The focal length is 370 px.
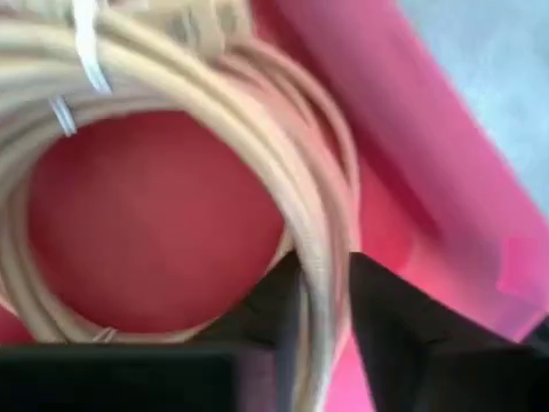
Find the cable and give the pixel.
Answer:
(317, 239)

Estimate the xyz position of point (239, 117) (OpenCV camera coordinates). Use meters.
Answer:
(-0.009, -0.024, 0.100)

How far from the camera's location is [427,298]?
7.3 centimetres

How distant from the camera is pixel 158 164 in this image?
0.151 metres

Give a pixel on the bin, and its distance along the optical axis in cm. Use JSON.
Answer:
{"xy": [145, 223], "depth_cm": 15.4}

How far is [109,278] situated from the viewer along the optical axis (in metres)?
0.154

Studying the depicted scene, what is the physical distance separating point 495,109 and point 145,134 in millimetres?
171

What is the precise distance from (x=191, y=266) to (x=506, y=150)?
168 mm

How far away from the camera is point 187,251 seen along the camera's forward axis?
15.7cm

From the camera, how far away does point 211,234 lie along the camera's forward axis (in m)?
0.157

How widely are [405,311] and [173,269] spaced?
0.110 m

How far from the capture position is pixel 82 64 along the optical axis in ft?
0.322

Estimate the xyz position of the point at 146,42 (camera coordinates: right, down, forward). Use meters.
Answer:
(-0.033, -0.042, 0.096)

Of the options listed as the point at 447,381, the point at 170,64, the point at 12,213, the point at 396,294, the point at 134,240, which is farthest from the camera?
the point at 134,240

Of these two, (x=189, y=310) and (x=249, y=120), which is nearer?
(x=249, y=120)

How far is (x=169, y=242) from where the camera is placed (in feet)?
0.510

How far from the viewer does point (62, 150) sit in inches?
5.75

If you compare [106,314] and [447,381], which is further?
[106,314]

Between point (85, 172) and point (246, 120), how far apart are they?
0.273 feet
